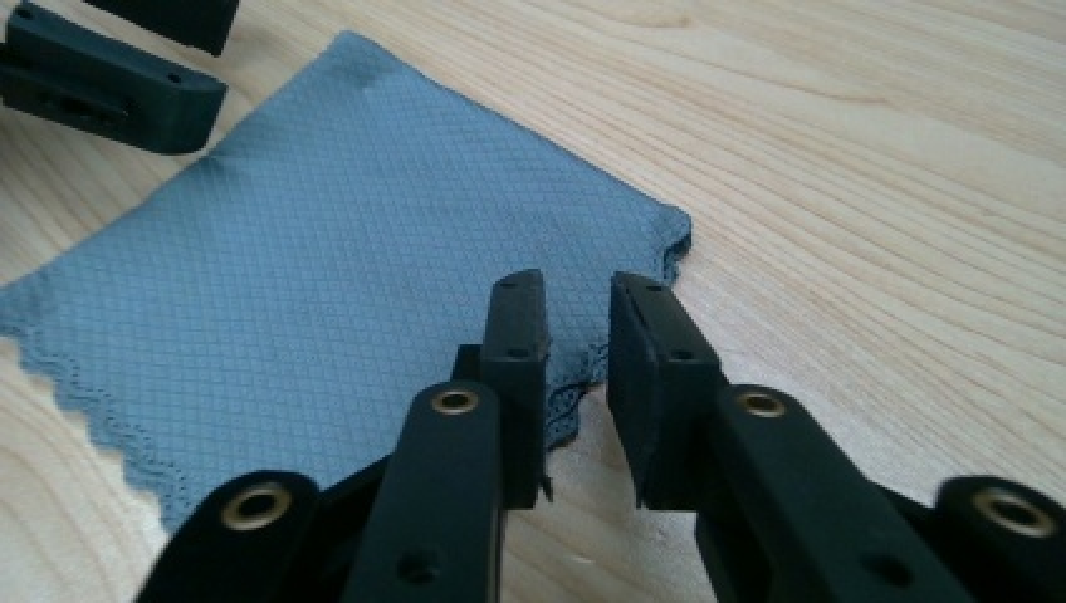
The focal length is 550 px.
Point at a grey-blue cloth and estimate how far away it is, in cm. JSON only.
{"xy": [242, 327], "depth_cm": 12.9}
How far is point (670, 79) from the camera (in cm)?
16.7
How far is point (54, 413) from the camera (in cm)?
12.2
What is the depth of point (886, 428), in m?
0.11
